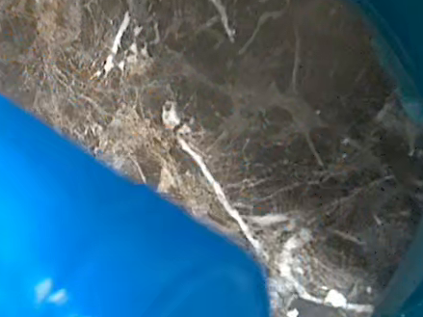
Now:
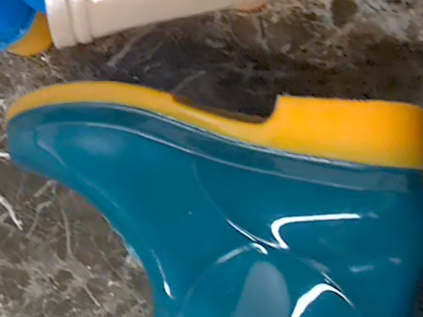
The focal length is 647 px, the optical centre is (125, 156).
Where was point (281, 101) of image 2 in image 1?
out of view
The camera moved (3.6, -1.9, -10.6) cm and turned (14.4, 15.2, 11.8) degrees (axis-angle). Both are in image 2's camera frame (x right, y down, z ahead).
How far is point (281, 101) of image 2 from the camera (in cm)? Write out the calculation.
Same point in image 1: out of view, so can't triangulate
Depth by eye ≈ 31.7 cm
